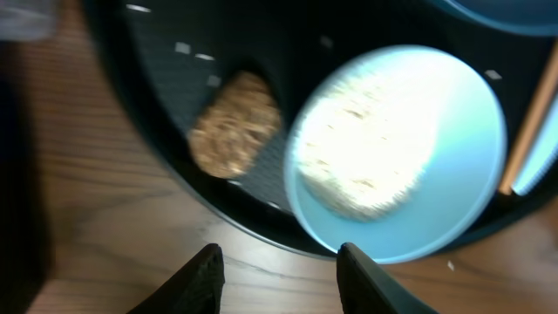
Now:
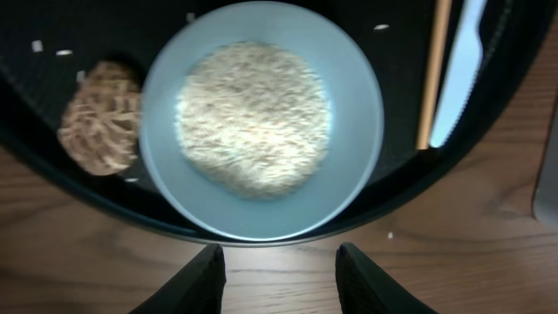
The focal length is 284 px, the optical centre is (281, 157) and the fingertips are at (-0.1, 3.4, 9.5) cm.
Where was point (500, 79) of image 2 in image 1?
out of view
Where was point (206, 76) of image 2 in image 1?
[335, 99]
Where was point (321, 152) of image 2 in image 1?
[417, 184]
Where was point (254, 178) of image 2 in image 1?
[352, 198]
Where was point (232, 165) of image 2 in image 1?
[334, 183]
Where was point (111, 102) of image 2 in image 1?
[248, 113]
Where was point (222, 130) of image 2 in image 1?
[334, 151]
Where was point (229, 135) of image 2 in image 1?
[339, 156]
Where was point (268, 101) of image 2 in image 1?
[383, 131]
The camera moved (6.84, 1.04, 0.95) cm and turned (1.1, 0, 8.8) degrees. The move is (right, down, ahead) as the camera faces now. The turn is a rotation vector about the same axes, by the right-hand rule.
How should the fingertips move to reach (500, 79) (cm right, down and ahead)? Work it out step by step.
In image 1: out of view, so can't triangulate
Depth by eye ≈ 19.1 cm
Right of the camera ≈ 15.0 cm
Down from the camera ≈ -5.3 cm
From the fingertips = (right, down, depth) - fingertips = (15.0, -5.3, 19.1) - (-0.1, 3.4, 9.5) = (15.1, -8.7, 9.6) cm
Would closing now pinch that exact spot? no
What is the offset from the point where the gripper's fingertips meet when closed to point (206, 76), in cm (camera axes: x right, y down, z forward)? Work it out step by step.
In image 1: (335, 99)
Lens distortion: small
Corrected for the turn = (335, 99) rotated by (-1.1, 0, -8.8) degrees = (326, 97)
Disparity in x = 326 - 206 = 120 px
Pixels from centre = 326 - 281 = 45 px
Depth = (focal length · move right - pixels from centre · move ahead) / disparity = (284 · 6.84 - 45 · 0.95) / 120 = (1942.56 - 42.75) / 120 = 1899.81 / 120 = 15.8 cm
Right of the camera = (x - centre x) · depth / focal length = (206 - 281) · 15.8 / 284 = -4.2 cm
Down from the camera = (y - centre y) · depth / focal length = (76 - 157) · 15.8 / 284 = -4.5 cm
From the fingertips = (right, down, depth) - fingertips = (-4.2, -4.5, 15.8) - (-0.1, 3.4, 9.5) = (-4.1, -7.9, 6.3) cm
Would closing now pinch that exact spot? no
